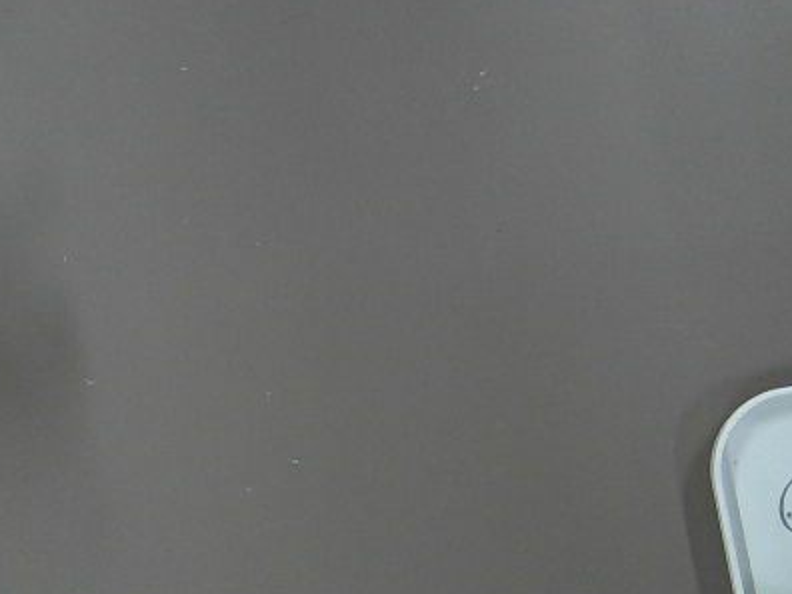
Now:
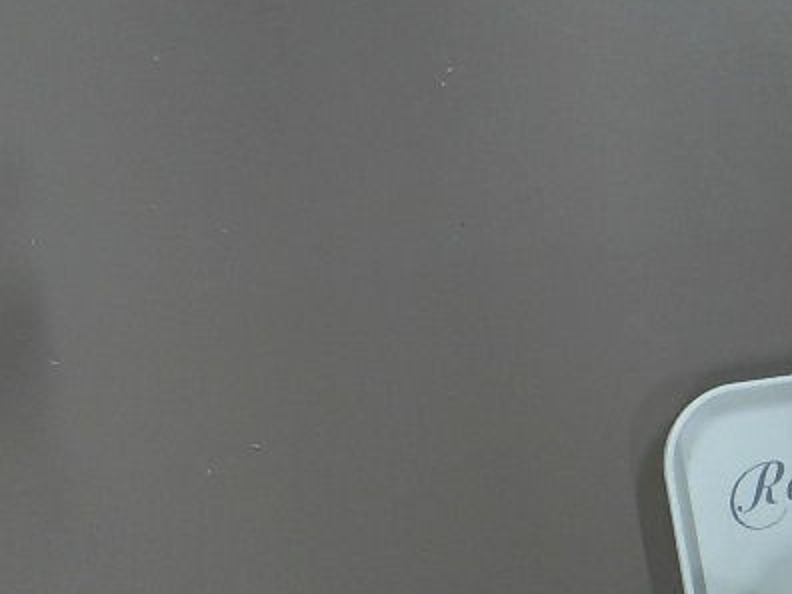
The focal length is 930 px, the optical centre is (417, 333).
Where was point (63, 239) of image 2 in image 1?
[95, 254]
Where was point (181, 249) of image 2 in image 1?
[214, 262]
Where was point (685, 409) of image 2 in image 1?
[732, 415]
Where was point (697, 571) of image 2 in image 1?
[747, 579]
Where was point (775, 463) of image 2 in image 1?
out of view
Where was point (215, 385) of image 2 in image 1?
[252, 400]
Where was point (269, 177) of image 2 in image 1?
[302, 186]
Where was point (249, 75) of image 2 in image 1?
[279, 83]
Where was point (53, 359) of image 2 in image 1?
[88, 377]
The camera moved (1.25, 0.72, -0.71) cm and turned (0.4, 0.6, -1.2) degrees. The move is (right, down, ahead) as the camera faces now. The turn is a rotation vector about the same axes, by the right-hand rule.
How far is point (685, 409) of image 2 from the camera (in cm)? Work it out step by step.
Same point in image 1: (732, 415)
Lens distortion: small
Without the rotation = (732, 415) rotated by (-0.4, -0.6, 1.2) degrees = (720, 428)
Shift in x = 720 - 685 = 35 px
Pixels from centre = 720 - 417 = 303 px
Depth = (focal length × move right - pixels from centre × move ahead) / shift = (930 × 1.25 - 303 × (-0.71)) / 35 = (1162.5 - (-215.13)) / 35 = 1377.63 / 35 = 39.4 cm
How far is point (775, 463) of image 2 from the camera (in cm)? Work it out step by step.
Same point in image 1: out of view, so can't triangulate
Depth by eye ≈ 40.1 cm
